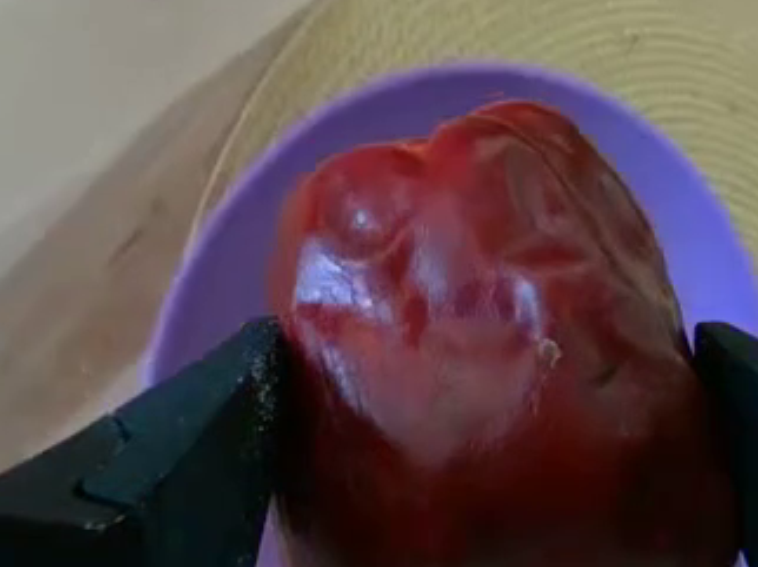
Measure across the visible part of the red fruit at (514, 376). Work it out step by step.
Physical span ≈ 5.0 cm
Opposite edges: (293, 389), (688, 366)
Span in pixels = √((688 - 293)² + (389 - 366)²) = 396 px
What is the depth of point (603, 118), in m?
0.233
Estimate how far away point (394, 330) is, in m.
0.092
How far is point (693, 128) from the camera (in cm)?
28.6
